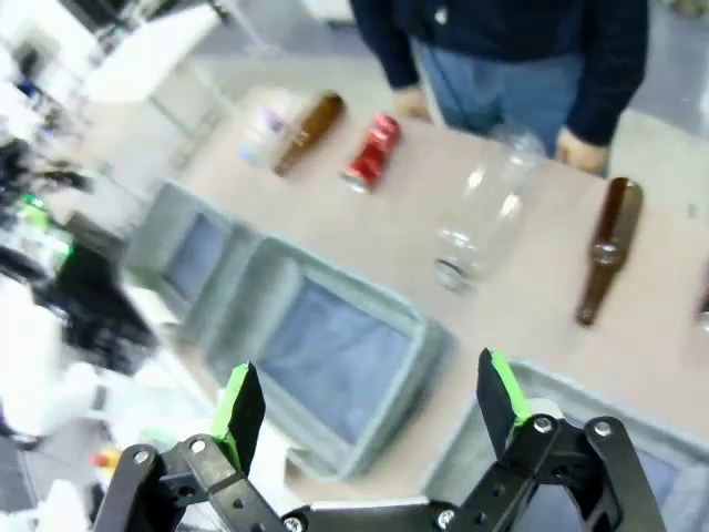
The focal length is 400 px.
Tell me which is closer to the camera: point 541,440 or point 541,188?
point 541,440

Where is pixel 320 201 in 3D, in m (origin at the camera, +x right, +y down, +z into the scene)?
(-0.066, -0.121, 0.666)

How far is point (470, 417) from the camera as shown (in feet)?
1.187

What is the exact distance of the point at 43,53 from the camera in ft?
8.837

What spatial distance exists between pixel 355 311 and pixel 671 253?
42.9cm

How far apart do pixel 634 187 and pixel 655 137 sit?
45.10 inches

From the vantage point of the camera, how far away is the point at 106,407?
62.1cm

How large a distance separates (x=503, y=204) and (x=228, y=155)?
2.018 ft

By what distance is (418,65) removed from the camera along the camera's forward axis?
0.643m

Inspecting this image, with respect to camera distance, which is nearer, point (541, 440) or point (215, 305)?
point (541, 440)

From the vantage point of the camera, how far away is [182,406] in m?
0.696

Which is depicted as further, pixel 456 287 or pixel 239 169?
pixel 239 169

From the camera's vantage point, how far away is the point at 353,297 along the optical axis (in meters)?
0.528

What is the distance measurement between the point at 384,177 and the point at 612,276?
0.369 meters

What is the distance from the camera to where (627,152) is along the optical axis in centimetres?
120.5

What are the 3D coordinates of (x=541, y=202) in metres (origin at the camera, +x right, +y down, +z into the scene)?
(0.244, -0.096, 0.500)

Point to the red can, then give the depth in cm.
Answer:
(371, 150), 61.3 cm

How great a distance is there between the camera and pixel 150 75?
1.245 meters
